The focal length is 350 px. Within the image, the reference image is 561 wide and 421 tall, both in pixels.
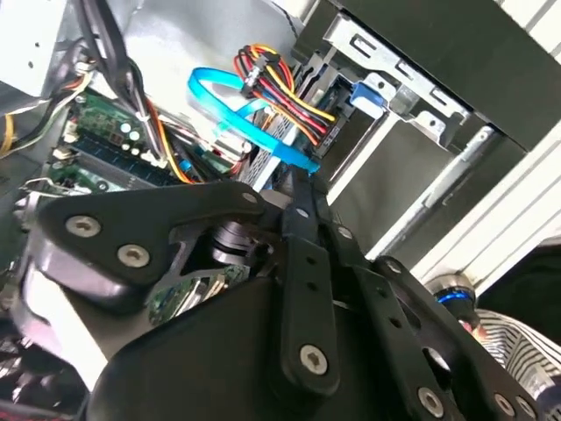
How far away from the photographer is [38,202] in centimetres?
32.3

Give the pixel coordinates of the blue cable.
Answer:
[255, 132]

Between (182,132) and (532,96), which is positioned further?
(182,132)

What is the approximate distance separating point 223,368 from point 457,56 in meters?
0.15

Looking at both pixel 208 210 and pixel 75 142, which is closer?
pixel 208 210

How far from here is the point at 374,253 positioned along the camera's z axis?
21.0 centimetres

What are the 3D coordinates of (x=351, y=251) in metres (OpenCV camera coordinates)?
(0.025, 0.014, 0.118)

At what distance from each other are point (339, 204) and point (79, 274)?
27.9 centimetres

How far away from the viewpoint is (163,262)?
7.4 cm

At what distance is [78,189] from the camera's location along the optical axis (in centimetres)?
33.8

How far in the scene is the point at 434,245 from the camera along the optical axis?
0.659ft

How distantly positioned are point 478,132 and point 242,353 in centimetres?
16.4

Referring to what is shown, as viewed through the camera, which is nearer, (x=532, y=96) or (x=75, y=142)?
(x=532, y=96)

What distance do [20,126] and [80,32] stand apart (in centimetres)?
14.7

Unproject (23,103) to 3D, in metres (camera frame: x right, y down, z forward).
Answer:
(-0.157, -0.065, 0.212)

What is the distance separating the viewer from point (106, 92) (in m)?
0.30

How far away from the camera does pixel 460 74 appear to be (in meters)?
0.15

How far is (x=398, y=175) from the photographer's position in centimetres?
25.2
